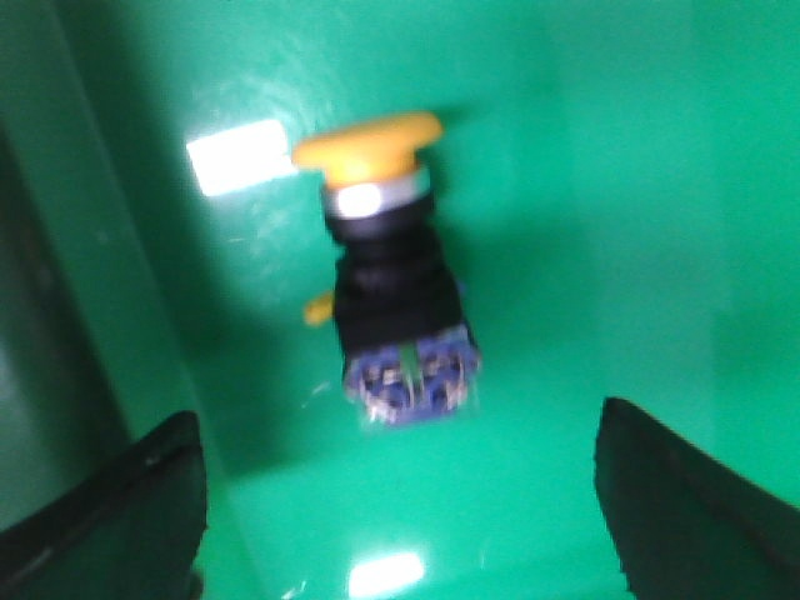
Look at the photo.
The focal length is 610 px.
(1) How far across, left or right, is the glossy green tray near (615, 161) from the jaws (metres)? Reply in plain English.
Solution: Should be 0.062 m to the right.
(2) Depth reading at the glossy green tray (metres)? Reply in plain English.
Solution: About 0.180 m from the camera.
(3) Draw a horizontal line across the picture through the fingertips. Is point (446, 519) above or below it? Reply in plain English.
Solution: In the picture, point (446, 519) is below the fingertips.
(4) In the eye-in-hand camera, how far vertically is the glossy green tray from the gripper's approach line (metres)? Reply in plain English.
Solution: I'd say 0.042 m up.
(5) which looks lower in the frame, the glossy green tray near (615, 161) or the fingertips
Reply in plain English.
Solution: The fingertips are lower in the frame.
